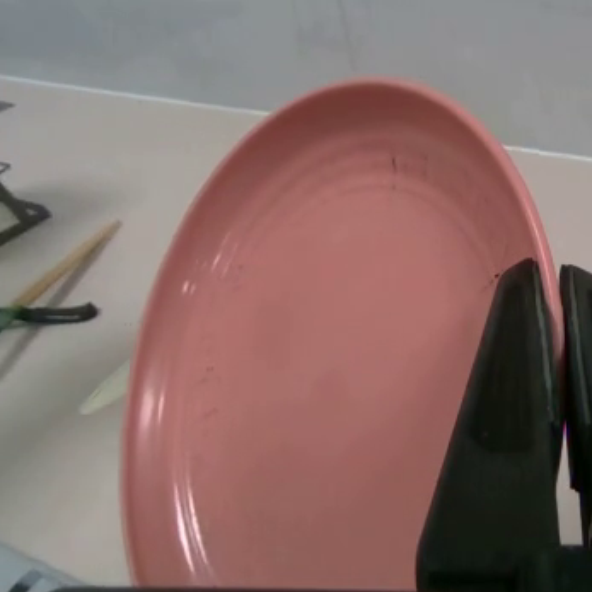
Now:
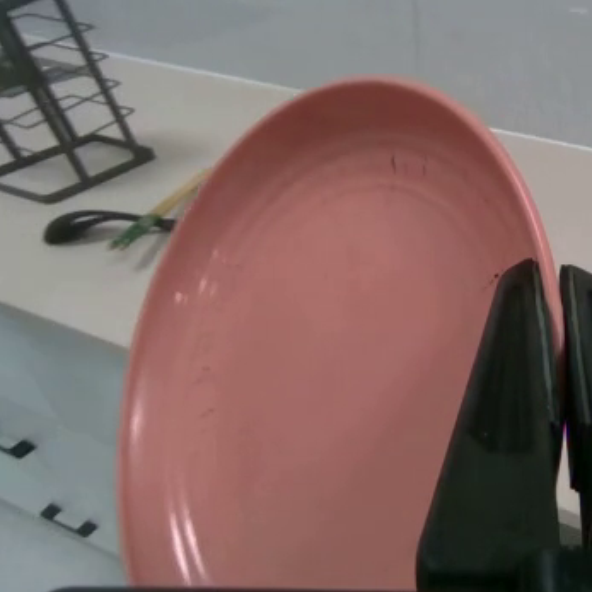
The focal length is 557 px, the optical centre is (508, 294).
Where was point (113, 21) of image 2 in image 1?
[22, 46]
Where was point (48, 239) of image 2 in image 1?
out of view
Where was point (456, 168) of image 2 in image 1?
moved
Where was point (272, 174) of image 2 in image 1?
moved
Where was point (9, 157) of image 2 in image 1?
out of view
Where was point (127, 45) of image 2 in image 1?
[43, 72]
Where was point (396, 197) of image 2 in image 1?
moved
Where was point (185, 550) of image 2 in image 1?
moved
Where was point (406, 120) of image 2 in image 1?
moved
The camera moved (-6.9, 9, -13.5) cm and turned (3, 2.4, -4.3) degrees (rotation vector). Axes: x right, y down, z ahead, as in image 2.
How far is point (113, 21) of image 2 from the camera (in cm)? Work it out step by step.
Same point in image 1: (22, 46)
Lens distortion: small
Without the rotation = (22, 46) rotated by (-3, -2.4, 4.3) degrees = (11, 35)
Disparity in x = 11 - 113 = -102 px
Pixels from centre = 11 - 508 = -497 px
Depth = (focal length * move right - pixels from centre * move ahead) / disparity = (557 * (-6.9) - (-497) * (-13.5)) / (-102) = (-3843.3 - 6709.5) / (-102) = -10552.8 / (-102) = 103.5 cm
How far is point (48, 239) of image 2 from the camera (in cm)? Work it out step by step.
Same point in image 1: out of view, so can't triangulate
Estimated depth: about 57.4 cm
